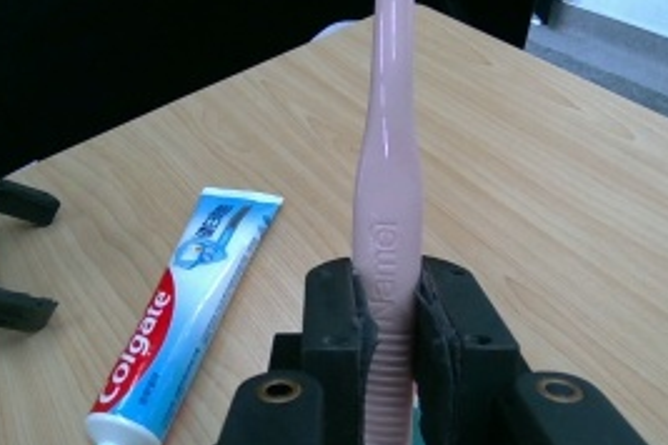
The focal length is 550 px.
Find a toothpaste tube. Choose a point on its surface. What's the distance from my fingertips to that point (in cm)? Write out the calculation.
Where the fingertips would meet: at (379, 303), depth ≈ 11.2 cm
Toothpaste tube: at (151, 376), depth ≈ 26.6 cm
Forward = object depth - fingertip depth = 26.6 - 11.2 = 15.4 cm
Right of the fingertips ≈ -10.0 cm
Down from the fingertips ≈ 4.5 cm
Straight-line distance = √(forward² + right² + down²) = √(15.4² + (-10.0)² + 4.5²) = 18.9 cm
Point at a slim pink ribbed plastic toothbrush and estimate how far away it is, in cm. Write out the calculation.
Pixel: (386, 211)
Opposite edges: (357, 271), (420, 273)
Apparent span = √((420 - 357)² + (273 - 271)²) = 63 px
Physical span ≈ 1.1 cm
Distance from the camera = focal length · physical span / apparent span = 550 · 1.1 / 63 = 9.6 cm
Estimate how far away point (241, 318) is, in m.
0.323
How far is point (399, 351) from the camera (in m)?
0.099
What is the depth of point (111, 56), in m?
0.925
